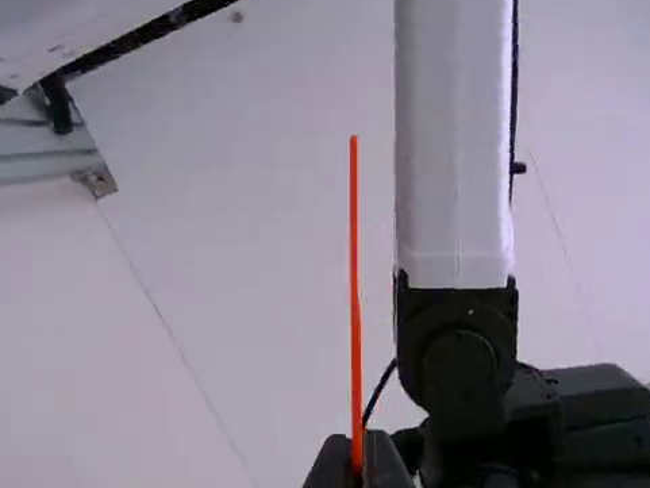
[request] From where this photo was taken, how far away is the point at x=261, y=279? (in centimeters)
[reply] 80.2 cm
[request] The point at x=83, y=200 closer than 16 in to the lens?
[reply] no
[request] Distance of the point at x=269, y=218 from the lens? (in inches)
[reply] 30.8 in
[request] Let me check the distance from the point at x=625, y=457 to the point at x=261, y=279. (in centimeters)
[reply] 60.7 cm
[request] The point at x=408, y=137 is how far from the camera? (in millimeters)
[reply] 243 mm
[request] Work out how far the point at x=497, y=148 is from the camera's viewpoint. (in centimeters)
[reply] 23.7 cm
